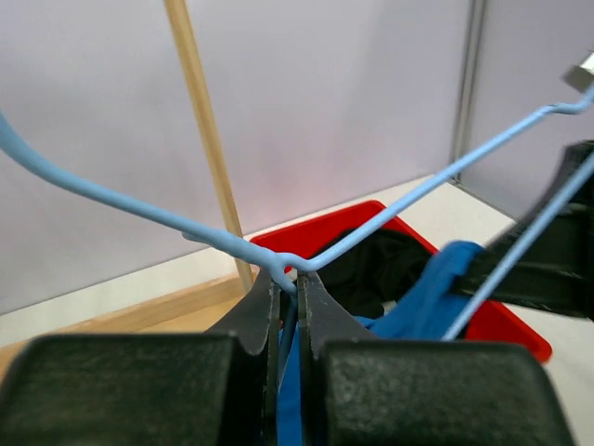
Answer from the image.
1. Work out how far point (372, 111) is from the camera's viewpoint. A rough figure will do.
Approximately 83 centimeters.
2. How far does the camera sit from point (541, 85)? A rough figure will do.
Approximately 72 centimeters.
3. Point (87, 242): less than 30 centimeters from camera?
Nope.
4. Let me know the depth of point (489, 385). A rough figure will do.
Approximately 3 centimeters.
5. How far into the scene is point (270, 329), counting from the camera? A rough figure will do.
Approximately 8 centimeters.
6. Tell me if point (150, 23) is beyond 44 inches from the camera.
Nope.
